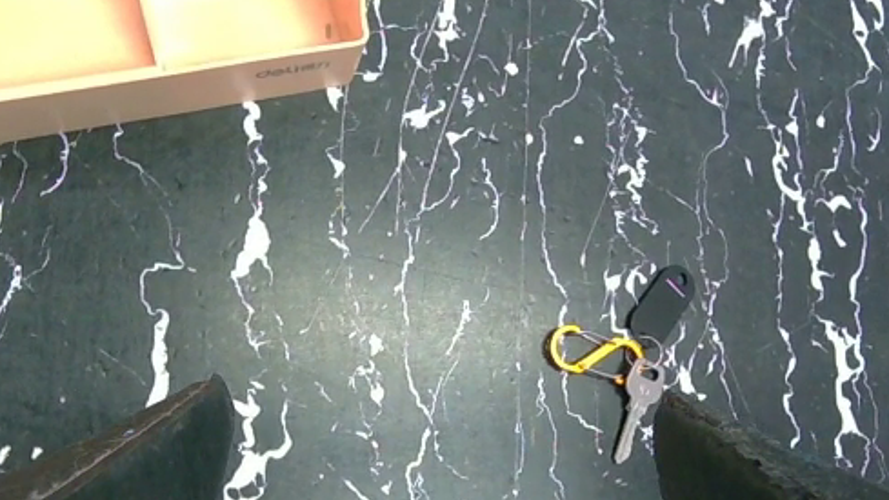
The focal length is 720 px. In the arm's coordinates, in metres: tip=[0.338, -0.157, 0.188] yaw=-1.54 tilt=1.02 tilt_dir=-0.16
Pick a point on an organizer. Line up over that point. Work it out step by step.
Organizer: pixel (53, 2)
Spot straight below the gripper: (328, 401)
Offset right in the picture ≈ -0.114 m
Offset up in the picture ≈ 0.154 m
Picture right, in the arm's axes = (cos(yaw), sin(yaw)) = (cos(-1.54), sin(-1.54)) = (0.031, -1.000)
Picture up, in the arm's axes = (-sin(yaw), cos(yaw)) = (1.000, 0.031)
Move = offset right × picture right + offset up × picture up = -0.114 × (0.031, -1.000) + 0.154 × (1.000, 0.031) = (0.150, 0.119) m
Target = tip + move = (0.338, -0.157) + (0.150, 0.119) = (0.488, -0.038) m
Distance to move = √(0.150² + 0.119²) = 0.191 m
Lined up before moving (within 0.02 m)? 0.191 ≥ 0.02, so no
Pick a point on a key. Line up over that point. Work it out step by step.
Key: pixel (644, 380)
Spot straight below the gripper: (328, 401)
Offset right in the picture ≈ 0.155 m
Offset up in the picture ≈ 0.010 m
Picture right, in the arm's axes = (cos(yaw), sin(yaw)) = (cos(-1.54), sin(-1.54)) = (0.031, -1.000)
Picture up, in the arm's axes = (-sin(yaw), cos(yaw)) = (1.000, 0.031)
Move = offset right × picture right + offset up × picture up = 0.155 × (0.031, -1.000) + 0.010 × (1.000, 0.031) = (0.015, -0.155) m
Target = tip + move = (0.338, -0.157) + (0.015, -0.155) = (0.353, -0.312) m
Distance to move = √(0.015² + (-0.155)²) = 0.156 m
Lined up before moving (within 0.02 m)? 0.156 ≥ 0.02, so no
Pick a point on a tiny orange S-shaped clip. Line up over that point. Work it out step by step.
Tiny orange S-shaped clip: pixel (608, 344)
Spot straight below the gripper: (328, 401)
Offset right in the picture ≈ 0.135 m
Offset up in the picture ≈ 0.028 m
Picture right, in the arm's axes = (cos(yaw), sin(yaw)) = (cos(-1.54), sin(-1.54)) = (0.031, -1.000)
Picture up, in the arm's axes = (-sin(yaw), cos(yaw)) = (1.000, 0.031)
Move = offset right × picture right + offset up × picture up = 0.135 × (0.031, -1.000) + 0.028 × (1.000, 0.031) = (0.032, -0.134) m
Target = tip + move = (0.338, -0.157) + (0.032, -0.134) = (0.370, -0.291) m
Distance to move = √(0.032² + (-0.134)²) = 0.138 m
Lined up before moving (within 0.02 m)? 0.138 ≥ 0.02, so no
